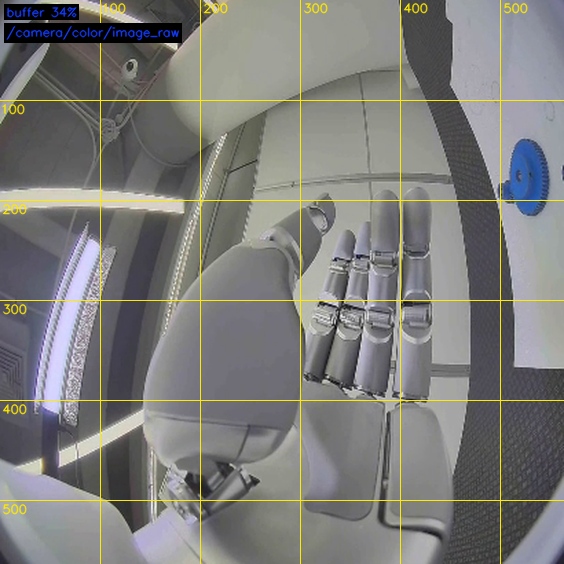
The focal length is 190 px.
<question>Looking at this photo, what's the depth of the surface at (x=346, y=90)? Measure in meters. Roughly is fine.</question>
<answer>approximately 1.2 metres</answer>
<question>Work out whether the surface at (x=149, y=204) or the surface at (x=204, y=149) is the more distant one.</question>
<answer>the surface at (x=204, y=149)</answer>
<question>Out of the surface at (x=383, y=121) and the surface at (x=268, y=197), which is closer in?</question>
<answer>the surface at (x=383, y=121)</answer>
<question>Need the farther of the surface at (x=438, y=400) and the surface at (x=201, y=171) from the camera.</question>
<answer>the surface at (x=201, y=171)</answer>
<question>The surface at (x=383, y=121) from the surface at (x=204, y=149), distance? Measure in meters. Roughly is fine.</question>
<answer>approximately 1.6 metres</answer>
